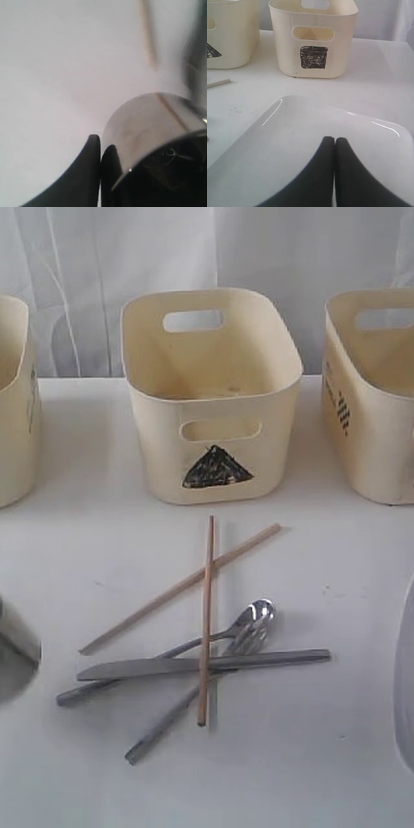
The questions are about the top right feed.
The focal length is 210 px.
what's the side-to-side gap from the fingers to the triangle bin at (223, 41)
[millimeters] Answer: Left 226mm
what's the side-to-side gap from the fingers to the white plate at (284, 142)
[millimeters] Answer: Left 75mm
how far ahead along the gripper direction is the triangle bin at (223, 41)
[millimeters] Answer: 357mm
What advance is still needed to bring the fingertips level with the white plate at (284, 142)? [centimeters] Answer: 18cm
